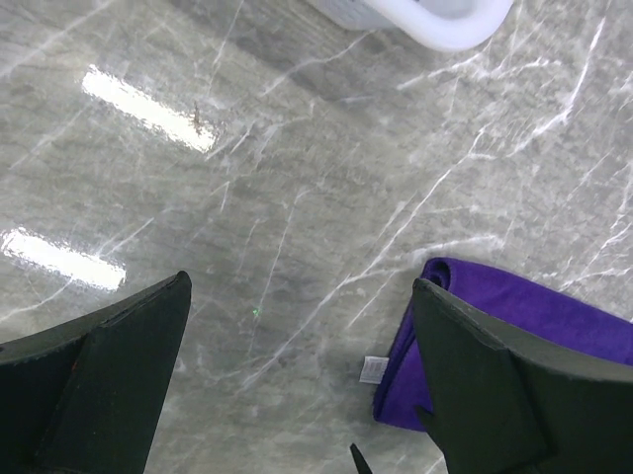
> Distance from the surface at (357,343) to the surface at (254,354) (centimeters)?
~8.2 cm
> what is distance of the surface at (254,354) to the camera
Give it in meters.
~0.277 m
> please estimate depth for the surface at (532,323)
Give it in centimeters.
~35.4 cm
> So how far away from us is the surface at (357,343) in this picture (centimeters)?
~30.6 cm
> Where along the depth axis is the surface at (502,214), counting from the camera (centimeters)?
~33.9 cm
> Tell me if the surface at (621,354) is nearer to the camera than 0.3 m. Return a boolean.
false
